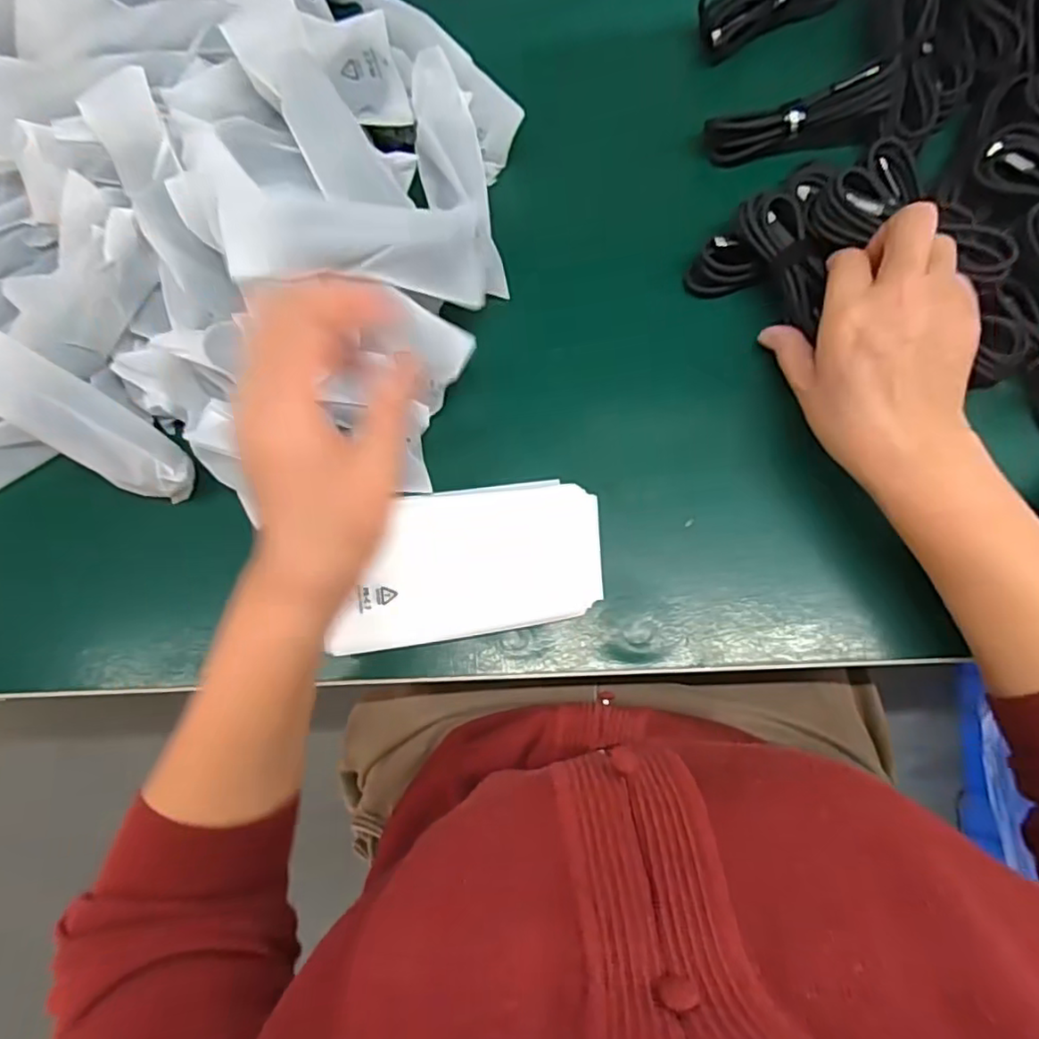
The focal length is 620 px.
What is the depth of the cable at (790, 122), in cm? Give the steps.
Edges: (707, 155), (894, 92)
Actual span ~ 12.8 cm
Span in the image = sqrt((894 - 707)**2 + (155 - 92)**2) = 197 px
Depth = focal length * actual span / span in the image = 620 * 12.8 / 197 = 40.3 cm
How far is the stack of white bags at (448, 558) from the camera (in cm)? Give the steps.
Edges: (326, 637), (603, 597)
Actual span ~ 18.1 cm
Span in the image = sqrt((603 - 326)**2 + (637 - 597)**2) = 280 px
Depth = focal length * actual span / span in the image = 620 * 18.1 / 280 = 40.1 cm
